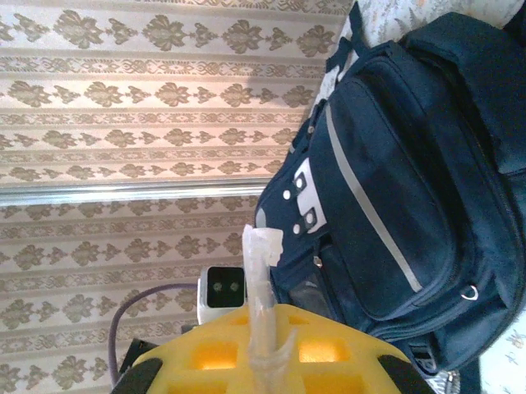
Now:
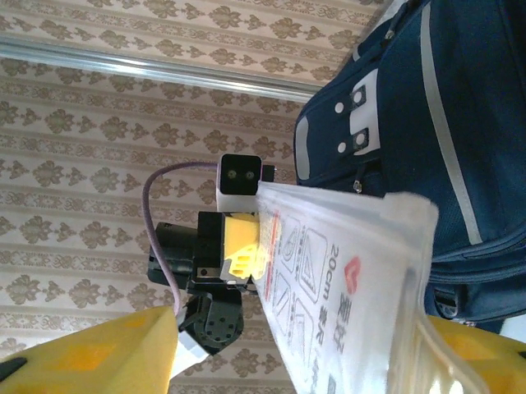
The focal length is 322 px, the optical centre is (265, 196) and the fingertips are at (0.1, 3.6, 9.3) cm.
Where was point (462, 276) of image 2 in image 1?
[422, 325]
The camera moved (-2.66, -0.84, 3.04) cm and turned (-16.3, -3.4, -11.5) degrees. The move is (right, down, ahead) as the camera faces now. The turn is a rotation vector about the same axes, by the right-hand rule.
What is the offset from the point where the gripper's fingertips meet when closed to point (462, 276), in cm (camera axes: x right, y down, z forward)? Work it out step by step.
In image 1: (422, 325)
Lens distortion: small
With the camera's turn undone = (422, 325) rotated by (16.3, 3.4, 11.5) degrees = (414, 258)
Shift in x = 414 − 462 = -48 px
Pixels from centre = 414 − 265 = 149 px
Depth = (focal length × move right − pixels from centre × move ahead) ÷ shift = (322 × (-2.66) − 149 × 3.04) ÷ (-48) = (-856.52 − 452.96) ÷ (-48) = -1309.48 ÷ (-48) = 27.3 cm
Right of the camera ≈ 16.9 cm
Down from the camera ≈ 6.8 cm
From the fingertips = (right, down, depth) − fingertips = (16.9, 6.8, 27.3) − (0.1, 3.6, 9.3) = (16.8, 3.2, 18.0) cm
If I closed now, would that point be between the fingertips? no
